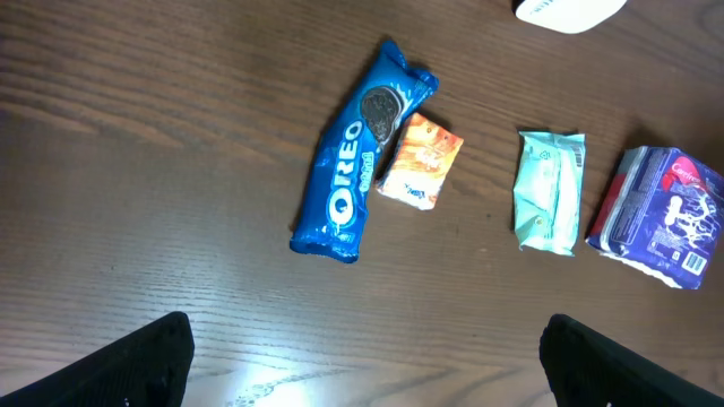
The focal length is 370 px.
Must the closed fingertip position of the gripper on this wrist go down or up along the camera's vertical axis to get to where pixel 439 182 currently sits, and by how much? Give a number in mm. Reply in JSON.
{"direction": "up", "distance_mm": 53}

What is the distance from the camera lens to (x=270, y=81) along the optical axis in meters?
0.30

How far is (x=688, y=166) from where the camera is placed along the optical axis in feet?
1.22

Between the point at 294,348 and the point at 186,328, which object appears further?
the point at 294,348

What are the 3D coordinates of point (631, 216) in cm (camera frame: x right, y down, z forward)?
(27.3, 1.2, 37.3)

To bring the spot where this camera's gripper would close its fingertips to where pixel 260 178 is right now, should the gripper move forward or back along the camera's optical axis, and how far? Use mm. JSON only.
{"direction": "forward", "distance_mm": 214}

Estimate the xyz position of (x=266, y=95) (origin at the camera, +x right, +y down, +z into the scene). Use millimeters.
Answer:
(-82, -91, 305)

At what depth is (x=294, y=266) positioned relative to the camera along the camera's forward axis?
32.4cm

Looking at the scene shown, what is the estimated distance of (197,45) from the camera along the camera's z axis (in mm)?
287

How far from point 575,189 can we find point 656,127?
0.17 m

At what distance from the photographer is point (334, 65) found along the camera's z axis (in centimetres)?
31.9

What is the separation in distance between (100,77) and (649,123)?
0.55m

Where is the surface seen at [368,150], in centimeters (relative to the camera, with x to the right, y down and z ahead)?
(0.2, -4.3, 29.4)

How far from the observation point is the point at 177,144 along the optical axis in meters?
0.29

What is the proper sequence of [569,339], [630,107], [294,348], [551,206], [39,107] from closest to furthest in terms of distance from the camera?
[569,339] < [39,107] < [294,348] < [551,206] < [630,107]

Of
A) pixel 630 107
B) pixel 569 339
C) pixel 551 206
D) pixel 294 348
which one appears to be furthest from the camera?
pixel 630 107

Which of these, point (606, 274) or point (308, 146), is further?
point (606, 274)

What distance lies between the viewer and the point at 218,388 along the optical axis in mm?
315

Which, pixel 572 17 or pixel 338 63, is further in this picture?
pixel 572 17

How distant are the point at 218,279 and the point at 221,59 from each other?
180mm

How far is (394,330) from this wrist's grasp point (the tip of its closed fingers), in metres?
0.28

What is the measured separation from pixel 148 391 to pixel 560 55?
441 millimetres

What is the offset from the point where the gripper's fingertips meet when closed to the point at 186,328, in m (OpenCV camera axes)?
(-0.045, -0.002, -0.001)

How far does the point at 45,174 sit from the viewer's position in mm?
267

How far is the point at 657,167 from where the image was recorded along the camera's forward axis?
372 mm

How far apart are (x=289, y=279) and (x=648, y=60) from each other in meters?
0.47

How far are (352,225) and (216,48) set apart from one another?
179mm
